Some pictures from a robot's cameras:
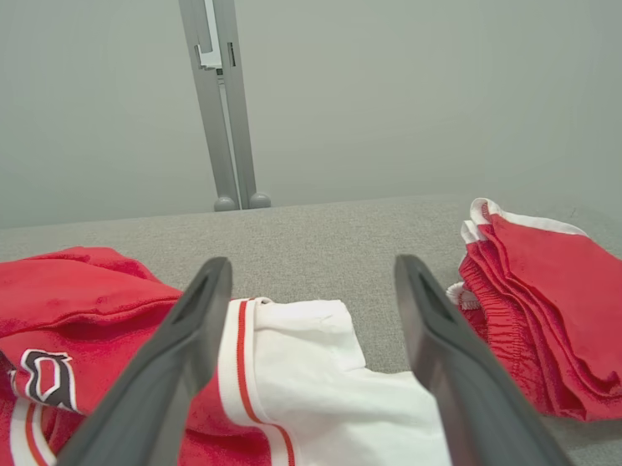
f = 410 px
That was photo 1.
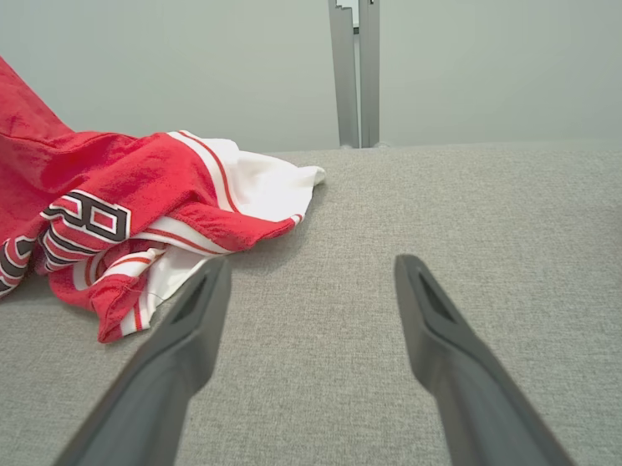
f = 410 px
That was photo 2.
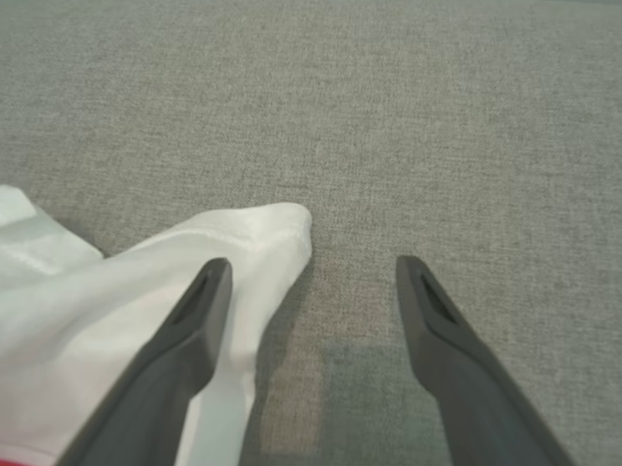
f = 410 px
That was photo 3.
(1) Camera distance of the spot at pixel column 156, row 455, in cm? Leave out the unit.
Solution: 6.3
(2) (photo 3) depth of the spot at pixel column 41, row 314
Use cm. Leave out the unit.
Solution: 9.2
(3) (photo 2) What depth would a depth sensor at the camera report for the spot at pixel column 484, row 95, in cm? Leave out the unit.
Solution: 69.3
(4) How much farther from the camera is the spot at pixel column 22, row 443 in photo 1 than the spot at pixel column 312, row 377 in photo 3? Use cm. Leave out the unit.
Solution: 8.3
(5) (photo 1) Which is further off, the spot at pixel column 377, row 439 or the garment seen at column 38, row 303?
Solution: garment seen at column 38, row 303
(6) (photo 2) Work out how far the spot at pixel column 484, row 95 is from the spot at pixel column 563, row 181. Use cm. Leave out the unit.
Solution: 38.8
